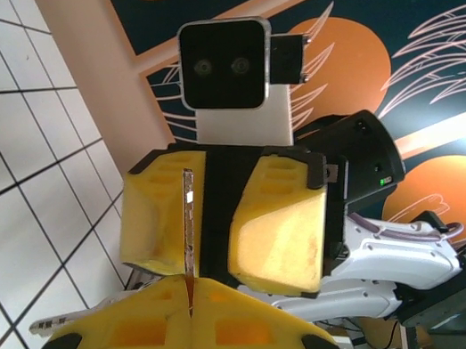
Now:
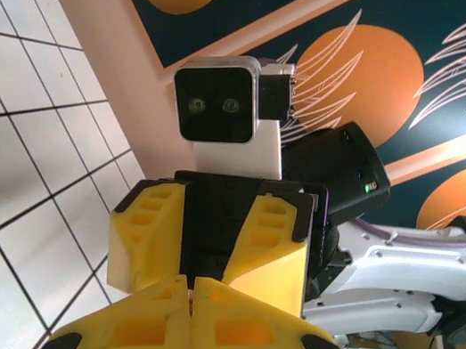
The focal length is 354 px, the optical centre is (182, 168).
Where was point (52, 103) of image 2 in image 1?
[17, 86]
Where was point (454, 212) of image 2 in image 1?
[417, 201]
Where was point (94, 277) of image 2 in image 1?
[64, 269]
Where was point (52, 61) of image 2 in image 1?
[17, 43]
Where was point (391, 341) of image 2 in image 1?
[357, 327]
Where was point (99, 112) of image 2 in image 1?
[68, 99]
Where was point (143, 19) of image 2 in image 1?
[115, 3]
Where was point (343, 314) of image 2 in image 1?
[317, 301]
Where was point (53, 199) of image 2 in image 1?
[18, 187]
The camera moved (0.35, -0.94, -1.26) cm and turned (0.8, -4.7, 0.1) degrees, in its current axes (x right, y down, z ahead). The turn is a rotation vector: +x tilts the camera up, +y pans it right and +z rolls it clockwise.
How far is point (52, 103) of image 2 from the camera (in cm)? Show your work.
Match in image 1: (17, 86)
Lens distortion: small
Without the rotation = (17, 86) rotated by (-0.8, 4.7, -0.1) degrees = (51, 94)
Shift in y = 94 - 103 = -9 px, too small to triangulate
Depth by eye ≈ 46.8 cm
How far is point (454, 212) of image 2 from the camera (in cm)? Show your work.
Match in image 1: (417, 201)
Lens distortion: small
Without the rotation = (417, 201) rotated by (-0.8, 4.7, -0.1) degrees = (462, 208)
Shift in x = 462 - 454 = 8 px, too small to triangulate
Depth by eye ≈ 67.8 cm
